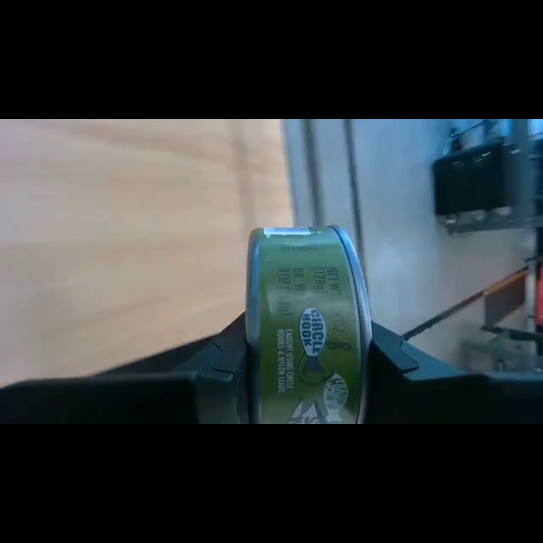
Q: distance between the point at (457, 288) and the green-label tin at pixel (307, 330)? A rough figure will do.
3.21 meters
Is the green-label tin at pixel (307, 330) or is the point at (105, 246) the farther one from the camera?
the point at (105, 246)
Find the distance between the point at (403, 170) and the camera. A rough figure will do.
2.10 meters
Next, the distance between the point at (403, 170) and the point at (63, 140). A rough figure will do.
2.34 meters
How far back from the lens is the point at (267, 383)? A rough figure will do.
0.07 meters
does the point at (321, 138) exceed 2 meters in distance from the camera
no
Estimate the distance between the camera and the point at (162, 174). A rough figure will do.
0.18 meters
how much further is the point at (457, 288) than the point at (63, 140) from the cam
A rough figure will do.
2.57 meters
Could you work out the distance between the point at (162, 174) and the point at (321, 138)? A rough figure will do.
1.64 meters
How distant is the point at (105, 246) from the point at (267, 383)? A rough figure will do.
0.15 meters
